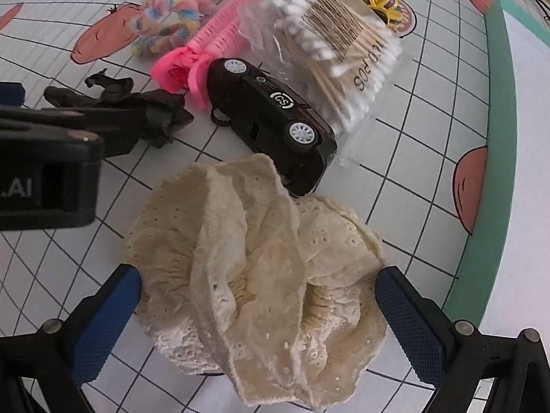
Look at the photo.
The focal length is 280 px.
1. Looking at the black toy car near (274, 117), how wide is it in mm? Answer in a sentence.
The width of the black toy car near (274, 117) is 33 mm.
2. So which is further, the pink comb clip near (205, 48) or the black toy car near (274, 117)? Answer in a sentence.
Comparing the pink comb clip near (205, 48) with the black toy car near (274, 117), the object at greater depth is the pink comb clip.
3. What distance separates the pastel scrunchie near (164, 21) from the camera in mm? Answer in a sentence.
By my estimate, the pastel scrunchie near (164, 21) is 133 mm from the camera.
